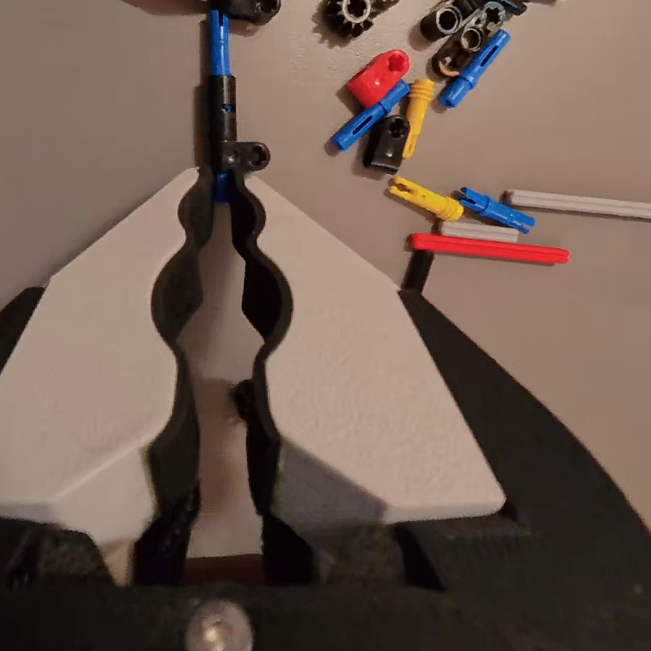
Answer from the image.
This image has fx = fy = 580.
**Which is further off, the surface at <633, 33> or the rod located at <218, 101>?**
The surface at <633, 33> is further away.

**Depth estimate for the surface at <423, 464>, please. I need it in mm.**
Around 74 mm.

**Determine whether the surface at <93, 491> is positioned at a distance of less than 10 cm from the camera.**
yes

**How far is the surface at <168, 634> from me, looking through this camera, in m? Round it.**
Close to 0.05 m.

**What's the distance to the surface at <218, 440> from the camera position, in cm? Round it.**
17 cm from the camera.

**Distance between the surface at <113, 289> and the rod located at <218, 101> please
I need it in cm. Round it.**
The distance is about 7 cm.

